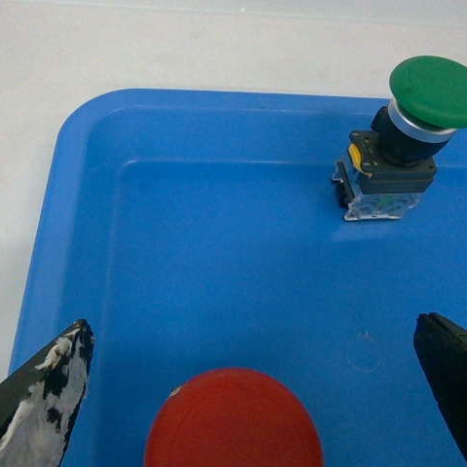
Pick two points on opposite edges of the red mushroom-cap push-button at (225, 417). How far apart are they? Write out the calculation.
Physical size ≈ 3.2 cm
Endpoints: (156, 417), (309, 417)
Apparent size = 309 - 156 = 153 px
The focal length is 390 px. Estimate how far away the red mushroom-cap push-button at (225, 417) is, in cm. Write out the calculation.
Depth = focal length * physical size / apparent size = 390 * 3.2 / 153 = 8.2 cm
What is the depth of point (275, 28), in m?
0.290
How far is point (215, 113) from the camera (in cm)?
19.6
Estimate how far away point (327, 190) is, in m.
0.208
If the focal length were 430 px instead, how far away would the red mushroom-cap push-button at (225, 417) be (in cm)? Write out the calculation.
Depth = focal length * physical size / apparent size = 430 * 3.2 / 153 = 9.0 cm
